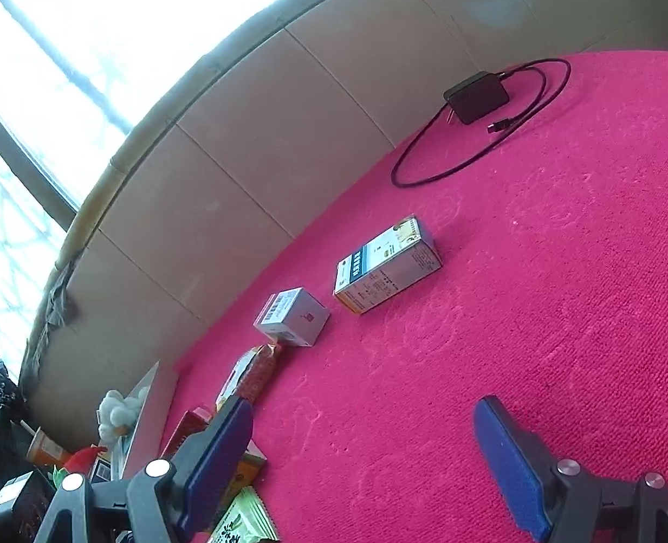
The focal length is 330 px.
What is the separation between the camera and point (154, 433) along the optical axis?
0.340 meters

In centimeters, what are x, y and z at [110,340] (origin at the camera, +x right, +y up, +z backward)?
(-39.5, -10.6, -48.2)

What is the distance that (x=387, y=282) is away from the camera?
0.207 metres

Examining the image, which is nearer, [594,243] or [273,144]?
[594,243]

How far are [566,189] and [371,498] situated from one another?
0.197 meters

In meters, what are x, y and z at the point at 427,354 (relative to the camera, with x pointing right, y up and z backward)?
(0.046, -0.041, -0.158)

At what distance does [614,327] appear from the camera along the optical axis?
3.63 inches

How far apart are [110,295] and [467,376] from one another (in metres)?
0.536

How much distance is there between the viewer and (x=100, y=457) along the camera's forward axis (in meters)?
0.349

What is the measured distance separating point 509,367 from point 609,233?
84 mm

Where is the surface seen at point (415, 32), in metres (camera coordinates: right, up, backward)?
(0.110, 0.360, -0.393)

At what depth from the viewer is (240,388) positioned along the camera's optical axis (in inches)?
9.45

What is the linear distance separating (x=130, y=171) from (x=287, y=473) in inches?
18.88

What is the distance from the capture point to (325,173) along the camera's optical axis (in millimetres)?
454

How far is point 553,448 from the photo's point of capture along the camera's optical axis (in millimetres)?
82

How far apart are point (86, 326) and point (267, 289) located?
363 millimetres

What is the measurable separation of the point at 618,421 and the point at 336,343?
7.03 inches

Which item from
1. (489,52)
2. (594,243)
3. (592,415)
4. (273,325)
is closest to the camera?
(592,415)

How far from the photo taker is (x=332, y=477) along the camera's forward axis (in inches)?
5.61

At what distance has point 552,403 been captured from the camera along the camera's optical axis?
3.69 inches

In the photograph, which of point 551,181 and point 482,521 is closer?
point 482,521

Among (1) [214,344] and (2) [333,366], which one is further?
(1) [214,344]

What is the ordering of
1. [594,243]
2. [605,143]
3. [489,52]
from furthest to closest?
[489,52]
[605,143]
[594,243]
